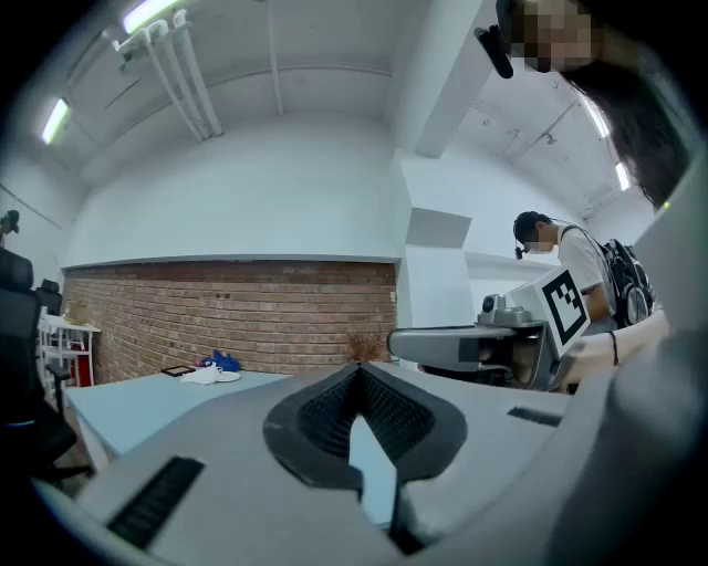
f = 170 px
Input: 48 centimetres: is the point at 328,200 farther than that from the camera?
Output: yep
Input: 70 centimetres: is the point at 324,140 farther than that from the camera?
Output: yep
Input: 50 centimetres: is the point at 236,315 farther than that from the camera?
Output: yep
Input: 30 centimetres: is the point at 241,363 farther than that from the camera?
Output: yep
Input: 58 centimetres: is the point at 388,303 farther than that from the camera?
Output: yep
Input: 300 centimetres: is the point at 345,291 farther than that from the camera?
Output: nope
